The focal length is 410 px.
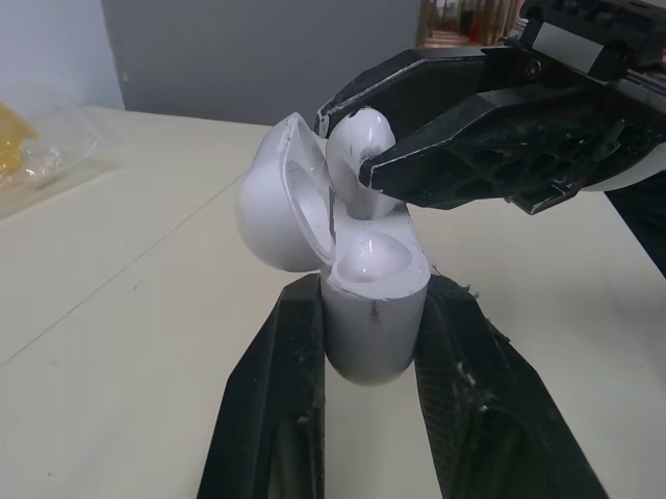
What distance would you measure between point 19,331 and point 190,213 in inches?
6.85

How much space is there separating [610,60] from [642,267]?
283 millimetres

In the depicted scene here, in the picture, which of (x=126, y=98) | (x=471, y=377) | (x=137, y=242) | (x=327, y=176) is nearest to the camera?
(x=471, y=377)

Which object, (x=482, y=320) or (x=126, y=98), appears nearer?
(x=482, y=320)

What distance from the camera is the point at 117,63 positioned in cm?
78.6

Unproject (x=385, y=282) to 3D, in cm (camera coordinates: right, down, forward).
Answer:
(0.9, 0.6, 7.3)

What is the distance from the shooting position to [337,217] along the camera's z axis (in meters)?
0.087

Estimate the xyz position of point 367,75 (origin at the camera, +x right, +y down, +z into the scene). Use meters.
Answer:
(0.009, -0.048, 0.111)

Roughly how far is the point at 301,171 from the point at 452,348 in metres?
0.044

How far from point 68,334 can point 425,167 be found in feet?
0.840

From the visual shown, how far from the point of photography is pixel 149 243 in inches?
13.48

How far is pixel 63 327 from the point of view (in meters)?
0.255

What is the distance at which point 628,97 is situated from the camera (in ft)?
0.349

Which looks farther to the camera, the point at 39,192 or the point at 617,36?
the point at 39,192

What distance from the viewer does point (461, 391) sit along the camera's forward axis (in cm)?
6.2

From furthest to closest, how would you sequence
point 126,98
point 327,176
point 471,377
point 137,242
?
point 126,98, point 137,242, point 327,176, point 471,377

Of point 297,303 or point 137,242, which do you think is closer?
point 297,303

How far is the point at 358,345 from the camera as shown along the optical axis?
7.6 centimetres

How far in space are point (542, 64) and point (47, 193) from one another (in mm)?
466

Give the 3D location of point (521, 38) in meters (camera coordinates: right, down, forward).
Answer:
(0.057, -0.064, 0.122)

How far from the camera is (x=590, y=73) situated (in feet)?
0.372

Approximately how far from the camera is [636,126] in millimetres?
112

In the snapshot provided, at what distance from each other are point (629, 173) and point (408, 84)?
7.5 centimetres
